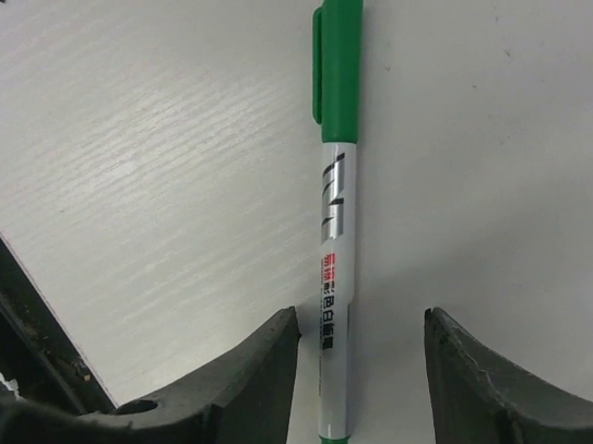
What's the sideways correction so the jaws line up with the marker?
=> Left: 7 mm
